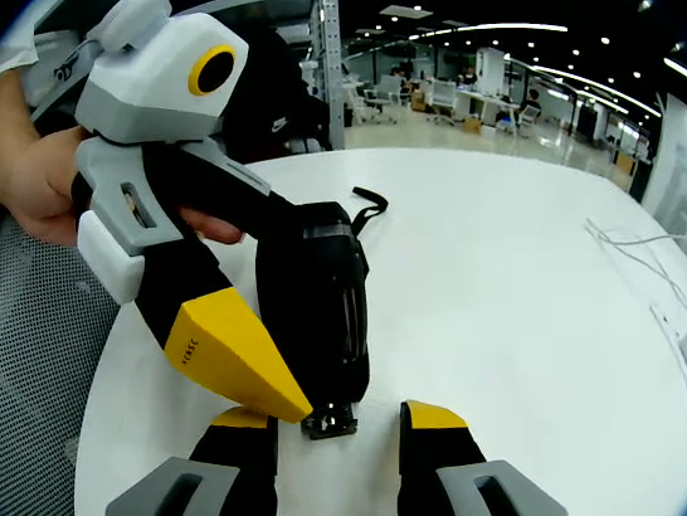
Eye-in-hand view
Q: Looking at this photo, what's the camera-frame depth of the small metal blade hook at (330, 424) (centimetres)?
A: 11.6 centimetres
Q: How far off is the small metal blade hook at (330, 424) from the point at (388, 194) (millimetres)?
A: 277 millimetres
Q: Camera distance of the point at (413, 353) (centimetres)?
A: 16.1 centimetres
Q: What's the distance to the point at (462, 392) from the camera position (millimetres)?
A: 135 millimetres
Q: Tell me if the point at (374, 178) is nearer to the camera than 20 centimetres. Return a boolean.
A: false
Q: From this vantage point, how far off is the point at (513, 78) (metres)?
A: 3.407 metres
